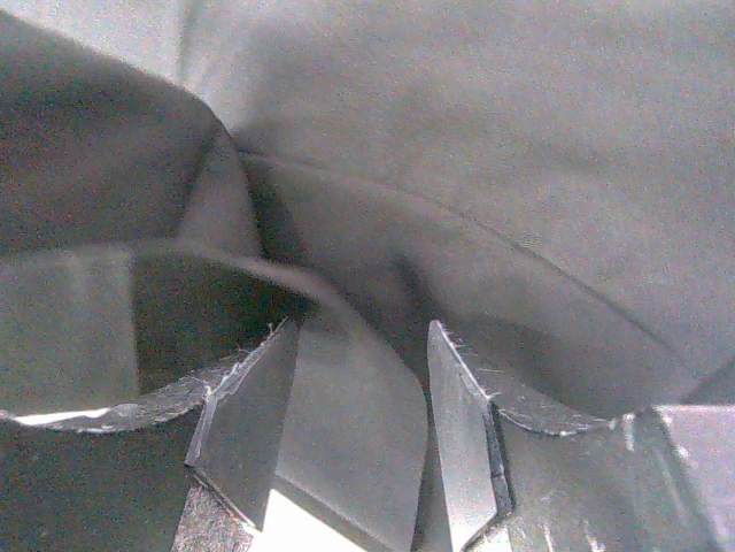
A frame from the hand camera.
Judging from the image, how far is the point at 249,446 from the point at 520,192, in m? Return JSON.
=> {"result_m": 0.114}
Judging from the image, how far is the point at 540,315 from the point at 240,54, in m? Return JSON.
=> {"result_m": 0.162}
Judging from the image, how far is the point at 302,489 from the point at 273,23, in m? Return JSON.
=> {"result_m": 0.210}
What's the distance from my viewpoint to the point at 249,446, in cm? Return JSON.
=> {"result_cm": 9.7}
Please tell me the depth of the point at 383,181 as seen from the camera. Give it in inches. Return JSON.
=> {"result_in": 6.8}
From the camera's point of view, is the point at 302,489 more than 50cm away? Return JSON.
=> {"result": false}
